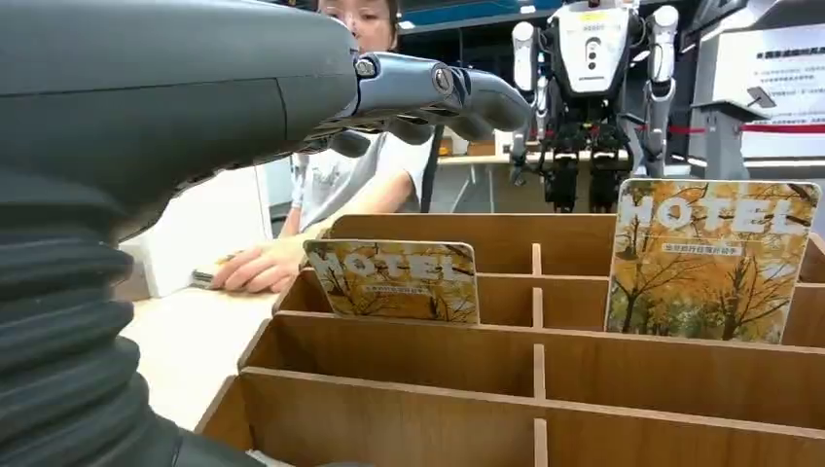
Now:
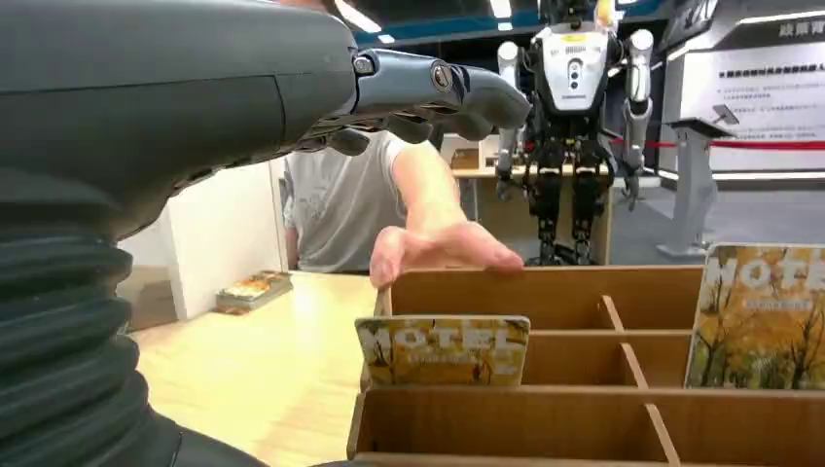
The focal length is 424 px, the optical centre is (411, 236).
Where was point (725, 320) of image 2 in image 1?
[644, 265]
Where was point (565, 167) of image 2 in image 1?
[582, 152]
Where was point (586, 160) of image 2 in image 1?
[603, 144]
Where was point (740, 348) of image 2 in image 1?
[663, 298]
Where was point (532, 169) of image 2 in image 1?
[548, 155]
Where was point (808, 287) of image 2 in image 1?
[736, 229]
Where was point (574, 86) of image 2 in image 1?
[592, 66]
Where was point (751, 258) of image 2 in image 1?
[669, 195]
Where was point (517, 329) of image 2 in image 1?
moved
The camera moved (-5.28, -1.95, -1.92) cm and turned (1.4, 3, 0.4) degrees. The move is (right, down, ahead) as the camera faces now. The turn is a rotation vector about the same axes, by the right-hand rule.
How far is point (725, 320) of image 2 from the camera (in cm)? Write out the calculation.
Match in image 1: (644, 265)
Lens distortion: small
With the camera's turn undone = (644, 265) rotated by (-1.4, -3, -0.4) degrees = (617, 273)
Disparity in x = 617 − 725 = -108 px
Pixels from centre = 617 − 411 = 206 px
Depth = (focal length × move right − pixels from centre × move ahead) / disparity = (424 × (-5.28) − 206 × (-1.92)) / (-108) = (-2238.72 − (-395.52)) / (-108) = -1843.2 / (-108) = 17.1 cm
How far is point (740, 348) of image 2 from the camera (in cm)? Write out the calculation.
Match in image 1: (663, 298)
Lens distortion: small
With the camera's turn undone = (663, 298) rotated by (-1.4, -3, -0.4) degrees = (635, 305)
Disparity in x = 635 − 740 = -105 px
Pixels from centre = 635 − 411 = 224 px
Depth = (focal length × move right − pixels from centre × move ahead) / disparity = (424 × (-5.28) − 224 × (-1.92)) / (-105) = (-2238.72 − (-430.08)) / (-105) = -1808.64 / (-105) = 17.2 cm
